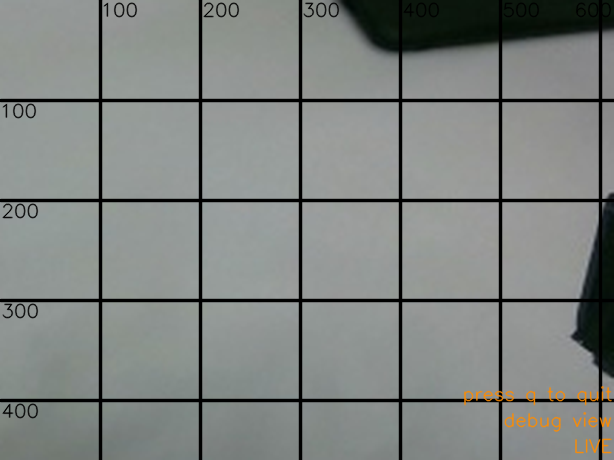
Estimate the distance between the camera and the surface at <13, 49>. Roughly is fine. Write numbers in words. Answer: two hundred sixty-one millimetres
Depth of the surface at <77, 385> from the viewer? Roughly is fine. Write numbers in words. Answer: one hundred seventy-one millimetres
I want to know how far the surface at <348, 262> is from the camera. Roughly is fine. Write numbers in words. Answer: two hundred seventeen millimetres
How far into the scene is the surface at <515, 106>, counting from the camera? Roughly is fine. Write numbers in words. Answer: two hundred ninety-four millimetres
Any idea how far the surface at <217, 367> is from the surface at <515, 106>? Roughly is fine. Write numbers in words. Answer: one hundred ninety millimetres
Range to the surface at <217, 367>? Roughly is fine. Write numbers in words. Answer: one hundred eighty-three millimetres
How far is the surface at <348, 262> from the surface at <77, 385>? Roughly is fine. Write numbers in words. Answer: ninety-seven millimetres
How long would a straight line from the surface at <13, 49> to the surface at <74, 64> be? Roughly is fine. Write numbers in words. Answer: thirty-one millimetres
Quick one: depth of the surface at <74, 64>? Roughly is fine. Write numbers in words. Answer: two hundred sixty-one millimetres
